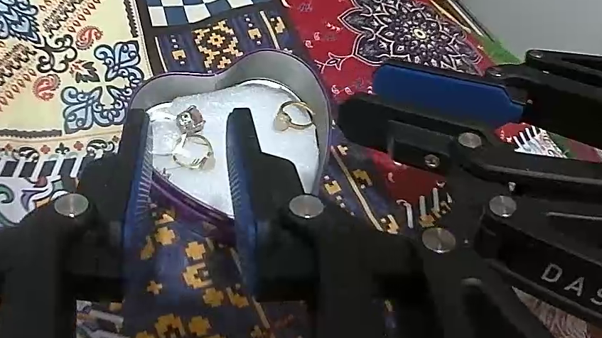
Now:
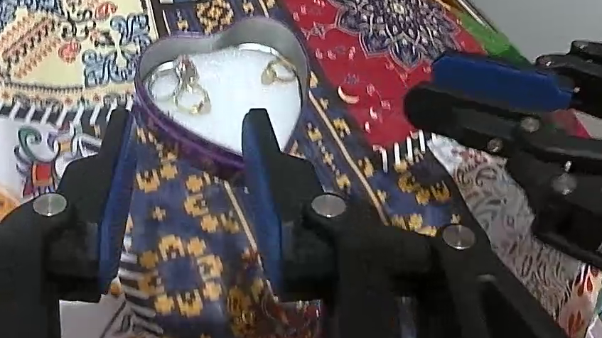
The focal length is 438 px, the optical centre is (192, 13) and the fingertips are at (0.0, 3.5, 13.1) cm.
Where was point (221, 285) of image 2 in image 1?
out of view
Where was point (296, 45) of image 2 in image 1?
[312, 83]
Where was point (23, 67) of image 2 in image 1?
out of view
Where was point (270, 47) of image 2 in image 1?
[281, 85]
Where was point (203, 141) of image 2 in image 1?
[203, 207]
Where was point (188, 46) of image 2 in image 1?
[189, 85]
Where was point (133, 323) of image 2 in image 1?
out of view
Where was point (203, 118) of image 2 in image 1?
[206, 175]
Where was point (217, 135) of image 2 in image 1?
[222, 196]
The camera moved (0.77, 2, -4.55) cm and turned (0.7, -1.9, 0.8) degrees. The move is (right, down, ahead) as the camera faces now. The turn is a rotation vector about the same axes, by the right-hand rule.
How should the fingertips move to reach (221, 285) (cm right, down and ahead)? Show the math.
Match in image 1: out of view, so can't triangulate
Depth by eye ≈ 18.4 cm
Right of the camera ≈ 1.5 cm
Down from the camera ≈ 13.4 cm
Offset = (right, down, depth) - fingertips = (1.5, 13.4, 18.4) - (0.0, 3.5, 13.1) = (1.5, 9.9, 5.3) cm
Between the fingers? no
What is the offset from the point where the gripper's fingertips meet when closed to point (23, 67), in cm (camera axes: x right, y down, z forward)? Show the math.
Match in image 1: out of view, so can't triangulate
Depth by eye ≈ 25.4 cm
Right of the camera ≈ -10.4 cm
Down from the camera ≈ 3.3 cm
Offset = (right, down, depth) - fingertips = (-10.4, 3.3, 25.4) - (0.0, 3.5, 13.1) = (-10.4, -0.2, 12.3) cm
Between the fingers? no
